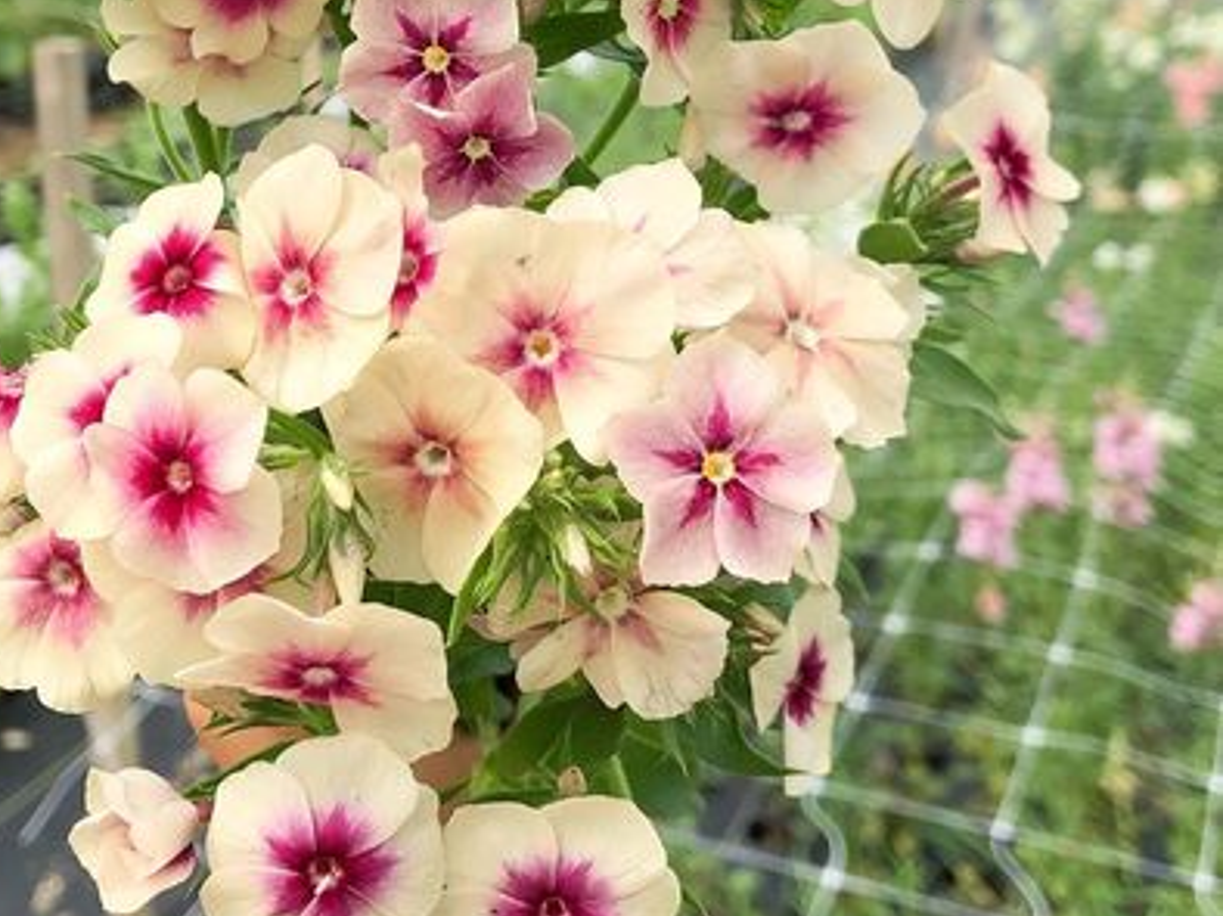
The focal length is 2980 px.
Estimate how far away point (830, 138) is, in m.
0.356
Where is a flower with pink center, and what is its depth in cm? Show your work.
Location: (333, 669)
Edge pixels: (209, 641), (451, 697)
Span in the image = sqrt((451 - 209)^2 + (697 - 641)^2) = 248 px
True span: about 2.7 cm
Distance = focal length * true span / span in the image = 2980 * 2.7 / 248 = 32.4 cm
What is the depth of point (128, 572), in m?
0.325
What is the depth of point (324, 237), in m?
0.322
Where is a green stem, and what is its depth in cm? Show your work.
Location: (613, 119)
Edge pixels: (588, 163), (637, 72)
Span in the image = sqrt((637 - 588)^2 + (163 - 72)^2) = 103 px
True span: about 1.3 cm
Distance = focal length * true span / span in the image = 2980 * 1.3 / 103 = 37.6 cm
